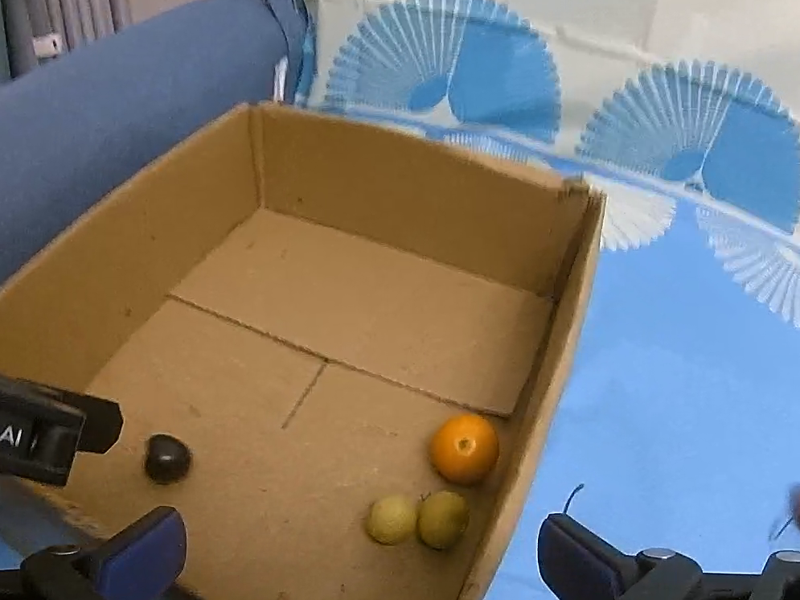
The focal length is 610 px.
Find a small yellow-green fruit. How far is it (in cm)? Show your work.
Pixel: (441, 517)
Edge pixels: (443, 491), (443, 549)
Size in the image = 549 - 491 = 58 px
Real size ≈ 3.0 cm
Distance from the camera = focal length × real size / size in the image = 610 × 3.0 / 58 = 31.6 cm
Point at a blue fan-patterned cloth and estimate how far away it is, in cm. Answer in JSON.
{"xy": [754, 354], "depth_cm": 44.0}
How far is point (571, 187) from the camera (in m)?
0.375
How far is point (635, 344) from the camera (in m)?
0.450
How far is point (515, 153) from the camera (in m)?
0.615
